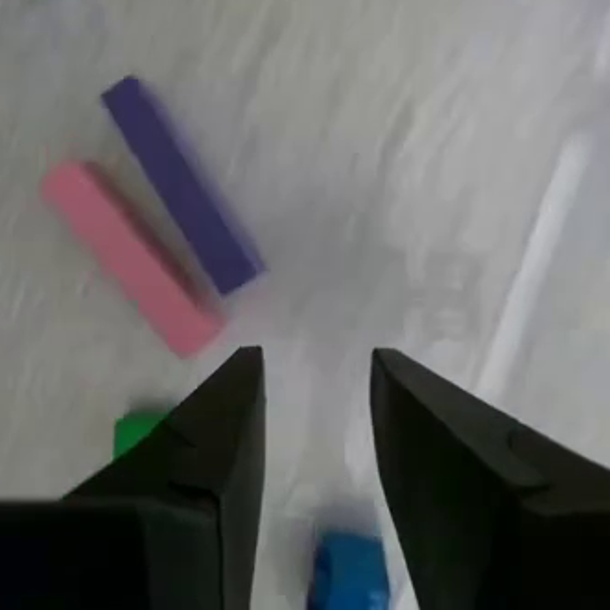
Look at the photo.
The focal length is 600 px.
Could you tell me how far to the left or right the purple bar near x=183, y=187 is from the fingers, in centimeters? Roughly 3.4cm to the left.
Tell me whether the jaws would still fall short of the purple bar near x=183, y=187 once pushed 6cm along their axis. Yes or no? yes
